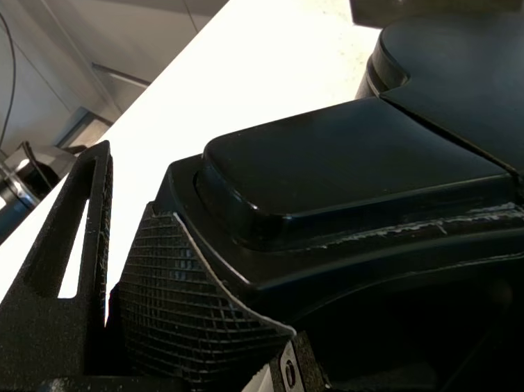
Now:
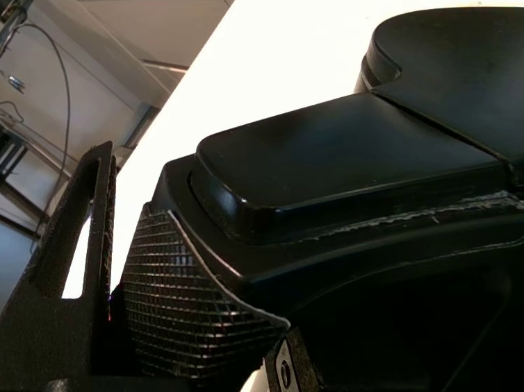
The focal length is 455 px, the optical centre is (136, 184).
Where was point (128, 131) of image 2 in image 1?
[62, 132]
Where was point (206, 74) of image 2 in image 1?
[179, 81]
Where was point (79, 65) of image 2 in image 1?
[24, 57]
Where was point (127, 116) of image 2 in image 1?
[64, 117]
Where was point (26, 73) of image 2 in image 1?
out of view
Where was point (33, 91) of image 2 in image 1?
out of view
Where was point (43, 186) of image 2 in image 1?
out of view
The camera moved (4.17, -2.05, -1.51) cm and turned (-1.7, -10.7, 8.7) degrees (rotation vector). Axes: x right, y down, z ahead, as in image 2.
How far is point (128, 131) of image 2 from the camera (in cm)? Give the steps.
In image 1: (62, 132)
Lens distortion: small
Corrected for the turn = (62, 132) rotated by (1.7, 10.7, -8.7) degrees = (139, 124)
Shift in x = 139 − 128 = 11 px
Pixels from centre = 139 − 136 = 3 px
Depth = (focal length × move right − pixels from centre × move ahead) ÷ shift = (455 × 4.17 − 3 × (-1.51)) ÷ 11 = (1897.35 − (-4.53)) ÷ 11 = 1901.88 ÷ 11 = 172.9 cm
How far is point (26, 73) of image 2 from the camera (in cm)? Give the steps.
In image 1: out of view, so can't triangulate
Depth ≈ 139.6 cm
